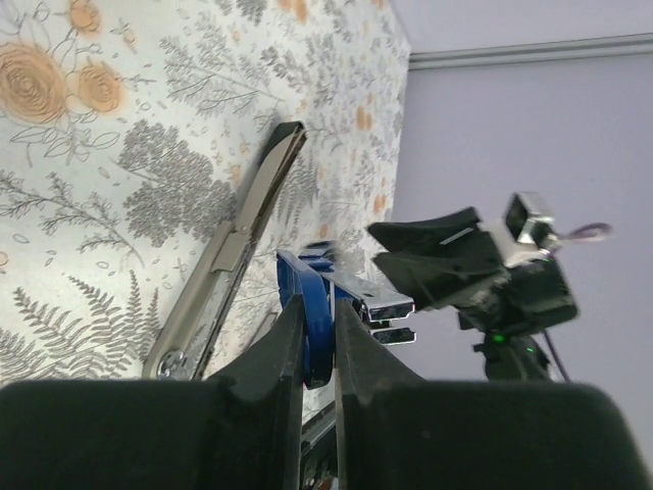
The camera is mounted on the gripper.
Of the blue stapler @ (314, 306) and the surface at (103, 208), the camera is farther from the surface at (103, 208).
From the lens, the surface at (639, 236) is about 743 millimetres away.
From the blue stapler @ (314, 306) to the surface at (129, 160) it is 209 millimetres.
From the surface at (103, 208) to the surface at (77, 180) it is 24 millimetres.
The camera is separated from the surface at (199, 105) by 318 millimetres.
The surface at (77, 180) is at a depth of 235 millimetres.
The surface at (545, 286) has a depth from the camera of 421 millimetres.
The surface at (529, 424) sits 32 millimetres from the camera.
